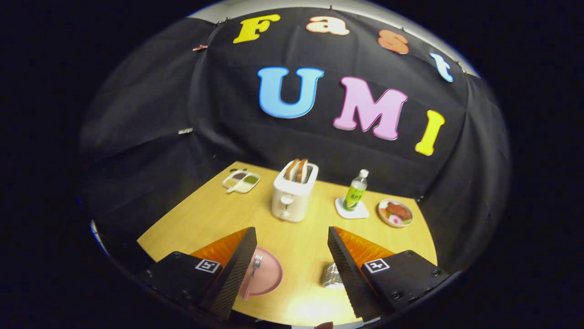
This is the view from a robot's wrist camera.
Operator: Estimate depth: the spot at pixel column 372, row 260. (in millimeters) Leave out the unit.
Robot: 75
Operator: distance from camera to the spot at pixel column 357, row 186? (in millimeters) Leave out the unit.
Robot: 525
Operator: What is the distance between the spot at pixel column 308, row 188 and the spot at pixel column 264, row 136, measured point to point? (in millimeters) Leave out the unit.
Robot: 475
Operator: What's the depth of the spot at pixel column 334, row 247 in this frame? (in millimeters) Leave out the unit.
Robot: 116
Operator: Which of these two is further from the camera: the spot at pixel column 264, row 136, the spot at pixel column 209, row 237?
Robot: spot at pixel column 264, row 136
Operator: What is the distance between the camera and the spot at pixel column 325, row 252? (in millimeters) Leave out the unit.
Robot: 402
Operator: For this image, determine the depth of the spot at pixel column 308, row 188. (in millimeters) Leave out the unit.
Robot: 465
